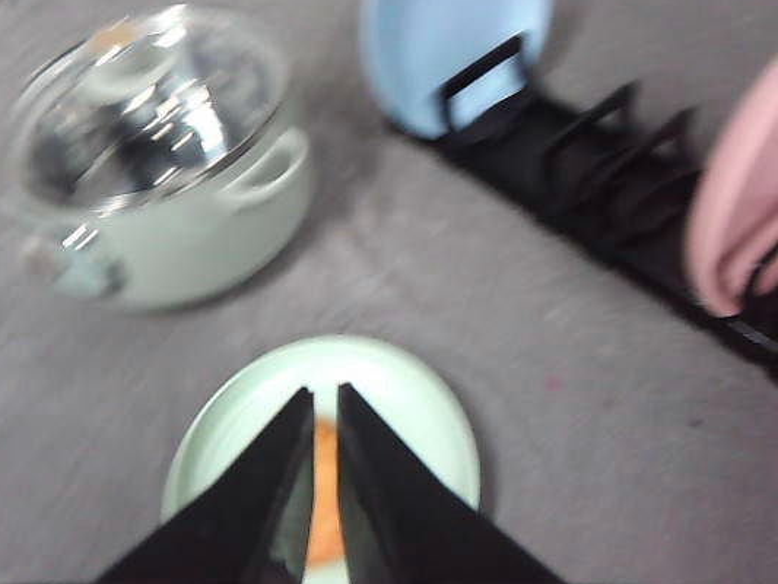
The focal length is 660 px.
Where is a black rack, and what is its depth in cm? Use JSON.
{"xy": [607, 184], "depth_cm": 49.1}
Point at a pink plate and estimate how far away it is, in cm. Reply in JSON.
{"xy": [750, 133], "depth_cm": 34.6}
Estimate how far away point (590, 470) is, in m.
0.42
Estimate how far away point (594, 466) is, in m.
0.43
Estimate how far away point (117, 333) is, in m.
0.56
